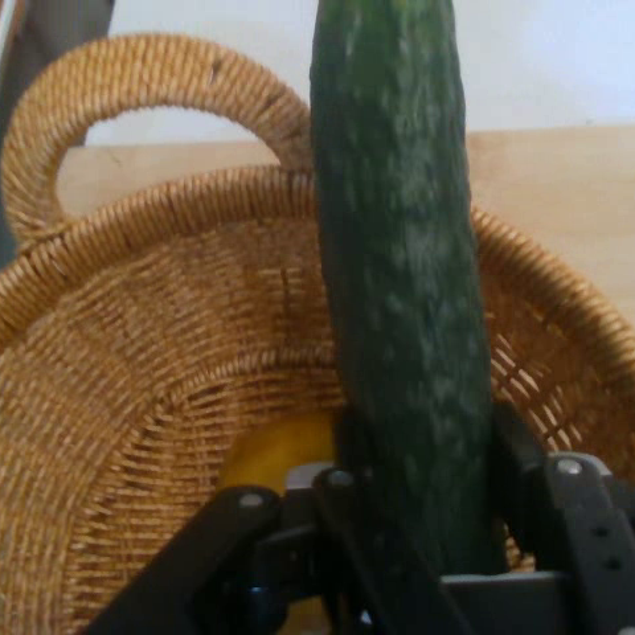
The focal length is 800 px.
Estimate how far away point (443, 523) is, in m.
0.162
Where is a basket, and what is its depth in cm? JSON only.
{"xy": [82, 438], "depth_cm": 30.2}
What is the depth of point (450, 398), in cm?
16.0
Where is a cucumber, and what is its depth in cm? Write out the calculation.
Position in the image: (398, 265)
Opposite edges: (329, 294), (478, 279)
Size in the image = √((478 - 329)² + (294 - 279)²) = 150 px
Physical size ≈ 3.1 cm
Depth = focal length × physical size / size in the image = 800 × 3.1 / 150 = 16.5 cm
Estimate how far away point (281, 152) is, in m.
0.244
